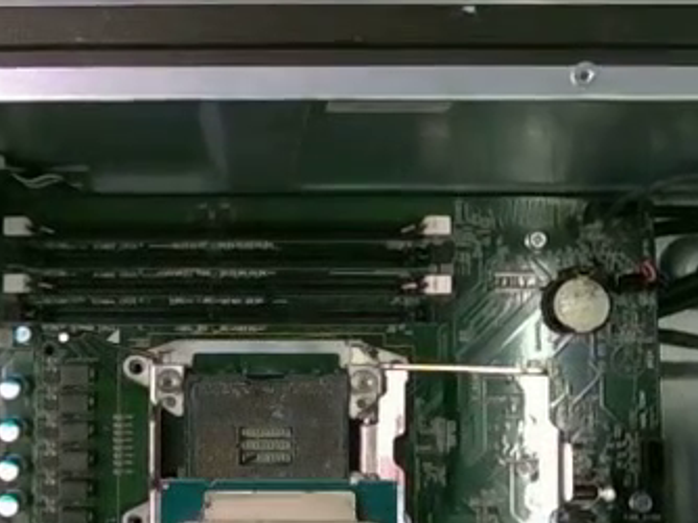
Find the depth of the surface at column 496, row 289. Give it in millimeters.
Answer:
About 314 mm from the camera.
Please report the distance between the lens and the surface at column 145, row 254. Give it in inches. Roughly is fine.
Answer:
The surface at column 145, row 254 sits about 12 in away.
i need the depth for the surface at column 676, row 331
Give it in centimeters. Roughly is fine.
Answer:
About 33 cm from the camera.
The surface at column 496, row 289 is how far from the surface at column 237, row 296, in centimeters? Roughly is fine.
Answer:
That's roughly 9 cm.
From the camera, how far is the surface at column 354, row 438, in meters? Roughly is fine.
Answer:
Its depth is about 0.30 m.
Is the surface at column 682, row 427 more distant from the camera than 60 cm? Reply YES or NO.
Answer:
NO
